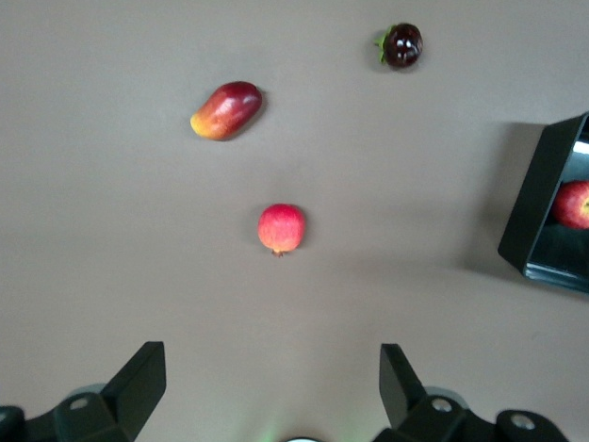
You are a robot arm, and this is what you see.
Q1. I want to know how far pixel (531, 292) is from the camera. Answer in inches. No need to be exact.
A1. Pixel (531, 292) is at a depth of 25 inches.

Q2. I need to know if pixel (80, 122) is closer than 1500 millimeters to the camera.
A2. Yes.

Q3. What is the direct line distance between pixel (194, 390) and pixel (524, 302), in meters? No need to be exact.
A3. Pixel (524, 302) lies at a distance from pixel (194, 390) of about 0.63 meters.

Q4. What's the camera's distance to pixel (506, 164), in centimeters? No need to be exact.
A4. Pixel (506, 164) appears at a camera distance of 59 centimeters.

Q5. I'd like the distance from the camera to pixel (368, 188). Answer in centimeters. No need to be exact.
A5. In this image, the depth of pixel (368, 188) is roughly 62 centimeters.

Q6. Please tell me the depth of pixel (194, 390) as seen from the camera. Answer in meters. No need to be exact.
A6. Seen from the camera, pixel (194, 390) lies at a depth of 0.72 meters.

